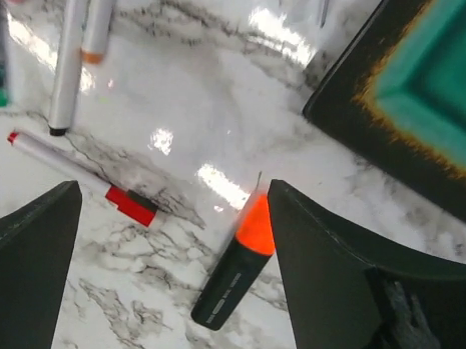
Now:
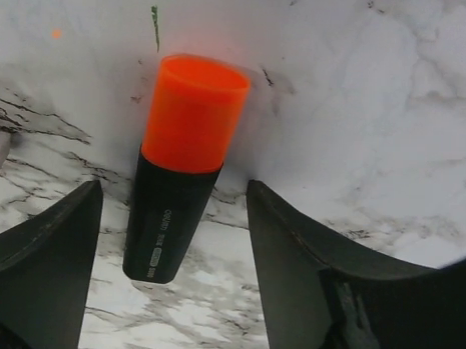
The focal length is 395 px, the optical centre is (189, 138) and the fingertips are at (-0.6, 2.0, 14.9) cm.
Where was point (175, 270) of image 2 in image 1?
[223, 322]
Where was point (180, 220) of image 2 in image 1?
[242, 282]
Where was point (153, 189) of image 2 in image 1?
[234, 259]
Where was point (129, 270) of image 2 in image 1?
[197, 315]
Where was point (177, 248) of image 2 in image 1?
[231, 304]
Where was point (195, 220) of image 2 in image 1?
[248, 286]
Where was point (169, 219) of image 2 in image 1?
[237, 279]
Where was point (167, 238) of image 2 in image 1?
[231, 293]
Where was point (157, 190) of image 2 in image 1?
[236, 259]
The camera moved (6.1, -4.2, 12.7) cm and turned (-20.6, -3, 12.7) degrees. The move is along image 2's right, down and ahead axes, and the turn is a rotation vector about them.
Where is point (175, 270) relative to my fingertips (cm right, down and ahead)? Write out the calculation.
Same point in image 1: (223, 322)
Lens distortion: small
With the camera's turn undone = (223, 322) rotated by (20.6, 3, -12.7) degrees = (262, 157)
Disparity in y = 157 − 270 = -113 px
Pixels from centre = 157 − 138 = 19 px
Depth = (focal length × move down − pixels from centre × move ahead) / disparity = (395 × (-4.2) − 19 × 12.7) / (-113) = (-1659 − 241.3) / (-113) = -1900.3 / (-113) = 16.8 cm
Right of the camera = (x − centre x) × depth / focal length = (175 − 189) × 16.8 / 395 = -0.6 cm
Down from the camera = (y − centre y) × depth / focal length = (270 − 138) × 16.8 / 395 = 5.6 cm
From the fingertips = (right, down, depth) − fingertips = (-0.6, 5.6, 16.8) − (-0.6, 2.0, 14.9) = (0.0, 3.6, 1.9) cm
Is that point where the fingertips would close? no
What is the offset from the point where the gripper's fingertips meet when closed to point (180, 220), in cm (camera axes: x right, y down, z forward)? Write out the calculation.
Same point in image 1: (242, 282)
Lens distortion: small
With the camera's turn undone = (242, 282) rotated by (20.6, 3, -12.7) degrees = (273, 119)
Disparity in y = 119 − 220 = -101 px
Pixels from centre = 119 − 138 = -19 px
Depth = (focal length × move down − pixels from centre × move ahead) / disparity = (395 × (-4.2) − (-19) × 12.7) / (-101) = (-1659 − (-241.3)) / (-101) = -1417.7 / (-101) = 14.0 cm
Right of the camera = (x − centre x) × depth / focal length = (180 − 189) × 14.0 / 395 = -0.3 cm
Down from the camera = (y − centre y) × depth / focal length = (220 − 138) × 14.0 / 395 = 2.9 cm
From the fingertips = (right, down, depth) − fingertips = (-0.3, 2.9, 14.0) − (-0.6, 2.0, 14.9) = (0.3, 0.9, -0.9) cm
Is that point where the fingertips would close? yes
